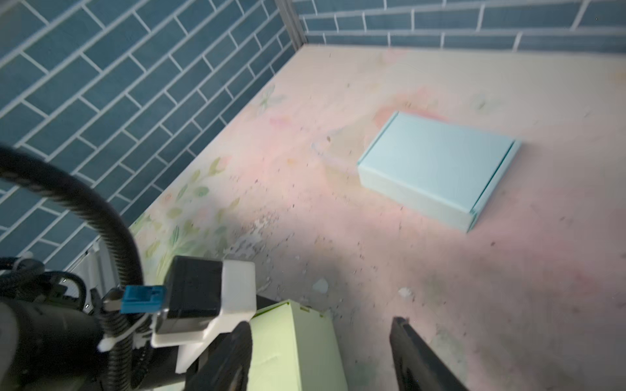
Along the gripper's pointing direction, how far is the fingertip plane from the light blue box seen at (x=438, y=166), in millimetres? 189
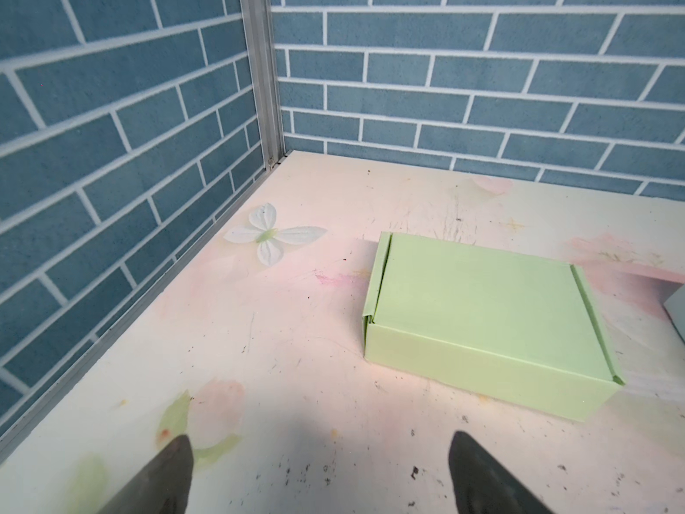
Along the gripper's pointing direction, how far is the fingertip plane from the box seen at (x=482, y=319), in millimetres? 110
